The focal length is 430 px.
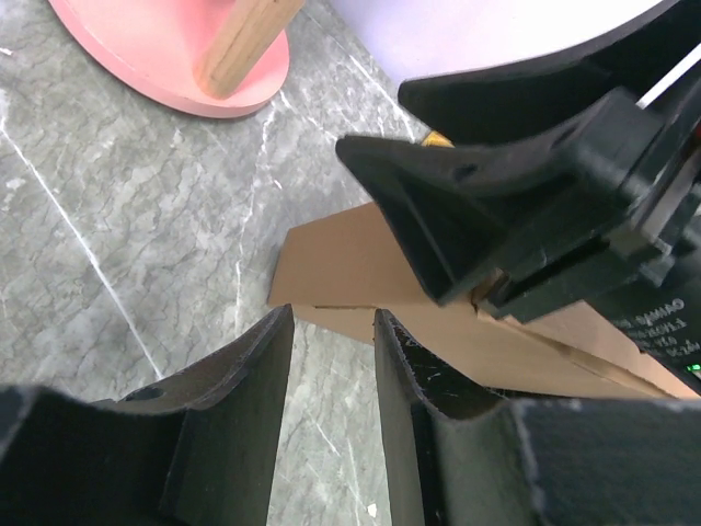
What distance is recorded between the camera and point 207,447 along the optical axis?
6.5cm

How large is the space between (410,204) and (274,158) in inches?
9.15

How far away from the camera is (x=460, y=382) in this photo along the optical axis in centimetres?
8.4

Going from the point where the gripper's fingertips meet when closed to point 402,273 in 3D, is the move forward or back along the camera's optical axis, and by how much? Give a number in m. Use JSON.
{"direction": "forward", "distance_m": 0.063}

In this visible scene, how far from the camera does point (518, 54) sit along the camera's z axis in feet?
1.63

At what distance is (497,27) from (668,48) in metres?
0.43

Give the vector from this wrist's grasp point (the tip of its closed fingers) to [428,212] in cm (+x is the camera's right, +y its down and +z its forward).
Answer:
(3.4, -3.7, 0.3)

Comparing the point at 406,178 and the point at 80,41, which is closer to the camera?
the point at 406,178

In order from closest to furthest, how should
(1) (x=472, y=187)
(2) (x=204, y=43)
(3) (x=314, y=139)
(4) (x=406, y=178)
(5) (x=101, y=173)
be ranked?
(1) (x=472, y=187)
(4) (x=406, y=178)
(5) (x=101, y=173)
(2) (x=204, y=43)
(3) (x=314, y=139)

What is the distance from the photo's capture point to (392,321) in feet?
0.42

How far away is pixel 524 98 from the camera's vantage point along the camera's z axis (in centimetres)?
15.4

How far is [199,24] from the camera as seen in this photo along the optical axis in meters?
0.31

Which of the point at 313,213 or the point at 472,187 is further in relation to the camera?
the point at 313,213

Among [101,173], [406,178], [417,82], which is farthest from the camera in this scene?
[101,173]

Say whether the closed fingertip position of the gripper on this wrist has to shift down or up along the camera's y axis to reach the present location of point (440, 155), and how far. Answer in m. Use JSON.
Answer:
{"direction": "up", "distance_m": 0.051}

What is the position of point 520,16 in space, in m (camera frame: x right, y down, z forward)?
(0.190, -0.275, 0.469)

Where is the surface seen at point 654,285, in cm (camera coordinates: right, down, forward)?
(7.9, 0.5, 11.0)

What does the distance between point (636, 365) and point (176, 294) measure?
25.8 cm

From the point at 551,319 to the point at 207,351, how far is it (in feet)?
0.66

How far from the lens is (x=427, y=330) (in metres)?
0.23

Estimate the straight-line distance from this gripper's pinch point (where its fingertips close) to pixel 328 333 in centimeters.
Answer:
19.6

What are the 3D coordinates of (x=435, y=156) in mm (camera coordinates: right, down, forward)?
(26, -34, 131)

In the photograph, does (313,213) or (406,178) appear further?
(313,213)

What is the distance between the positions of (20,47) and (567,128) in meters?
0.31

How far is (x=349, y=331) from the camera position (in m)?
0.32

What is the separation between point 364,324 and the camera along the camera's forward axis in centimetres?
27.6

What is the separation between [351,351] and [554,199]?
27.7 centimetres
